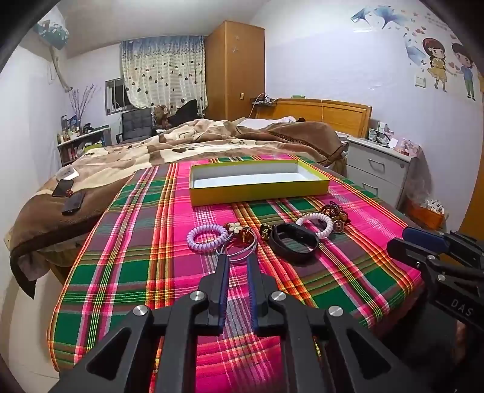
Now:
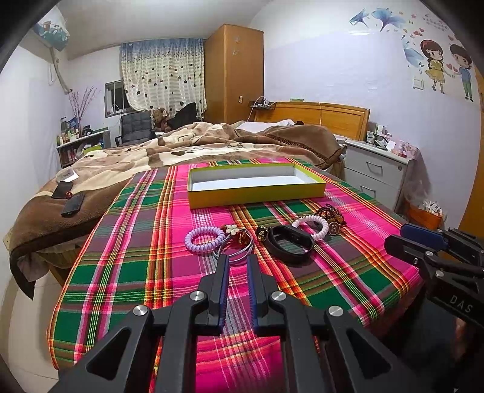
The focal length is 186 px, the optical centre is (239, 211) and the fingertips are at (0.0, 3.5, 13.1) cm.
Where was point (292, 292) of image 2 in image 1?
[296, 292]
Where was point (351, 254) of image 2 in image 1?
[356, 252]
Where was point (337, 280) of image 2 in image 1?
[342, 279]
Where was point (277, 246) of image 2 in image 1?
[281, 244]
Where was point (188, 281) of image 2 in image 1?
[190, 281]
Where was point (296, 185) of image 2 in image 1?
[300, 182]
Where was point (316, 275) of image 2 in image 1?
[321, 274]
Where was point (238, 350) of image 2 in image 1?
[242, 352]
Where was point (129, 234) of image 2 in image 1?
[130, 233]
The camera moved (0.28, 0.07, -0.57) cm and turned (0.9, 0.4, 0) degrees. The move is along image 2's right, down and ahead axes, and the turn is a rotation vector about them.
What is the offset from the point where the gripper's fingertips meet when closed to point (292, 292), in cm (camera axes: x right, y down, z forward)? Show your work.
Match in image 1: (296, 292)
Lens distortion: too large to triangulate
Depth by eye ≈ 17.2 cm
Right of the camera ≈ 5.3 cm
Down from the camera ≈ 8.3 cm
From the fingertips = (right, down, depth) − fingertips = (5.3, 8.3, 17.2) − (0.0, 3.5, 13.1) = (5.3, 4.8, 4.1) cm
If I closed now, would that point be between the fingertips? no
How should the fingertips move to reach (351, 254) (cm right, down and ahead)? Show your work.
Match in image 1: (356, 252)
Lens distortion: too large to triangulate
Depth by eye ≈ 21.6 cm
Right of the camera ≈ 15.2 cm
Down from the camera ≈ 5.8 cm
From the fingertips = (right, down, depth) − fingertips = (15.2, 5.8, 21.6) − (0.0, 3.5, 13.1) = (15.2, 2.3, 8.5) cm
If I closed now, would that point be between the fingertips? no
